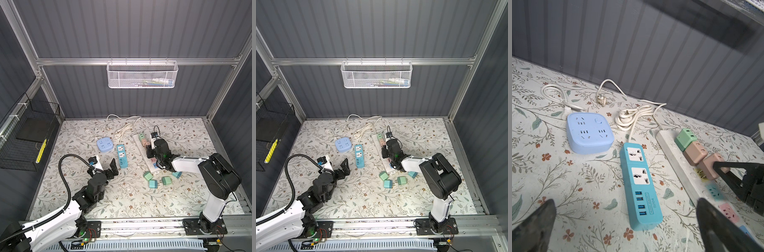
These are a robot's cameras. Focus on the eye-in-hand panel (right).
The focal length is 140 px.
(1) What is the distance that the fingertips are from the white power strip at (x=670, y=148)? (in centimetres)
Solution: ~31.0 cm
